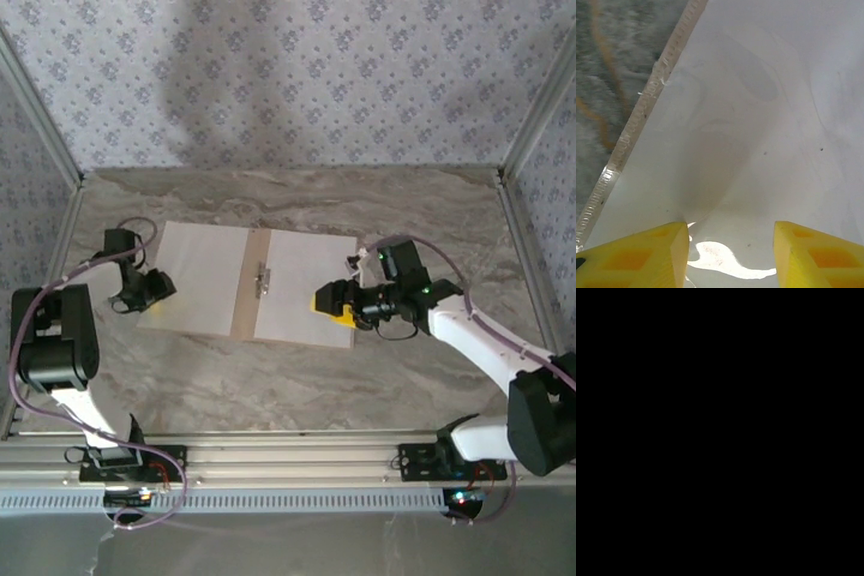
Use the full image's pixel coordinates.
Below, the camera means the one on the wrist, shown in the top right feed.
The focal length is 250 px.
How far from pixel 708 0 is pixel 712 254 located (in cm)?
10.0

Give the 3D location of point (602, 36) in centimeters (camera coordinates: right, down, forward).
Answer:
(-3.5, -3.2, 7.4)

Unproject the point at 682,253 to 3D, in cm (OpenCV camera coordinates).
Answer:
(-1.3, 3.7, 8.5)

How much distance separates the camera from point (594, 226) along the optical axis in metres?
0.086

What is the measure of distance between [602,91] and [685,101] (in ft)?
0.090

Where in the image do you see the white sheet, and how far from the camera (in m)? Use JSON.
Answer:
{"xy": [787, 104], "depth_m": 0.102}

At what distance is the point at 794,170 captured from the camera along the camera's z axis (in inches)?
4.37

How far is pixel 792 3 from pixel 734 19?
0.081 ft

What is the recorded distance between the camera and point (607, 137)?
80mm

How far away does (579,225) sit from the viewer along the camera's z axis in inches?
3.28

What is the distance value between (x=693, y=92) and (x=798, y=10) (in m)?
0.052

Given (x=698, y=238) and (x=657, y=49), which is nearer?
(x=657, y=49)

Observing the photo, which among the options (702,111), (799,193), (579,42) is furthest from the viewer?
(799,193)

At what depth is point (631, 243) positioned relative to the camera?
0.073 m

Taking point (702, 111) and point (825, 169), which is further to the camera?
point (825, 169)

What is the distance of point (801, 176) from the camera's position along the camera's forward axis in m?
0.113

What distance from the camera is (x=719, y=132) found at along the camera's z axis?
0.319ft

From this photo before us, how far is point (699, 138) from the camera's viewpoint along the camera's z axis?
0.312 ft
